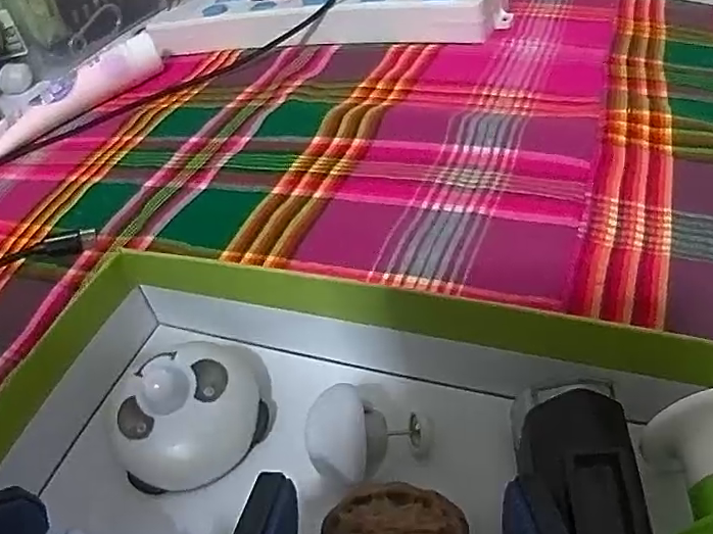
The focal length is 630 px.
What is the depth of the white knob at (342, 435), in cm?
15.0
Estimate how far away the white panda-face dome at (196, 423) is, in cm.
17.2
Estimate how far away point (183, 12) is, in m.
0.404
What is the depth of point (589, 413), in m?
0.137
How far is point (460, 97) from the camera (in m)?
0.292
